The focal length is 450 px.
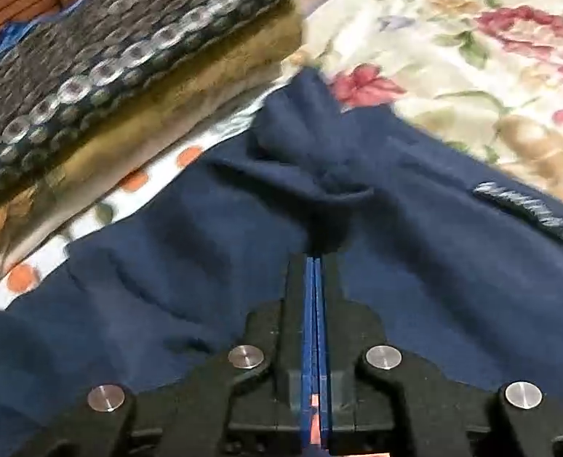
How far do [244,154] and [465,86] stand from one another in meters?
0.55

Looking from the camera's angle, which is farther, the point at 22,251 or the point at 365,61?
the point at 365,61

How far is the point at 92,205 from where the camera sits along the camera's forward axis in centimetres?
27.6

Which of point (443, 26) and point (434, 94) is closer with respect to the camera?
point (434, 94)

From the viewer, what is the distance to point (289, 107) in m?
0.23

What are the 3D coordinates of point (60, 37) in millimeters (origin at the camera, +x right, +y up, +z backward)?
(-160, 128, -274)

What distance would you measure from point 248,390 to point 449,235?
136 mm

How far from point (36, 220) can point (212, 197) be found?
0.413 ft

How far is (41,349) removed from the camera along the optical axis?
0.18 m

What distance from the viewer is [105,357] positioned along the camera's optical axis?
7.13 inches

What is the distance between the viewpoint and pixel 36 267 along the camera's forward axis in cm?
25.0

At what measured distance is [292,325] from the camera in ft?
0.30

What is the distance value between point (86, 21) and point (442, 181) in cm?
25.9

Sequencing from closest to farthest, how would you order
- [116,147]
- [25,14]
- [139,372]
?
1. [139,372]
2. [116,147]
3. [25,14]

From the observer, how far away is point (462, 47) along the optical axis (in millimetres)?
720

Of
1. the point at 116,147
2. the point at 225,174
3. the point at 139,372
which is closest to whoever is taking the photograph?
the point at 139,372

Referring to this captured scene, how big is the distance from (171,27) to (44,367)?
7.85 inches

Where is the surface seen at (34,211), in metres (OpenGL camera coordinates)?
(-0.153, 0.005, -0.252)

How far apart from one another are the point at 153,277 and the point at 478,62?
684 mm

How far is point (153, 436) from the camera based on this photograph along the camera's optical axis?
0.07 metres

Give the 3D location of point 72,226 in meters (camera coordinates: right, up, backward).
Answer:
(-0.132, -0.003, -0.267)

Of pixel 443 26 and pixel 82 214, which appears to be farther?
pixel 443 26

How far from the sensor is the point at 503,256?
176 millimetres
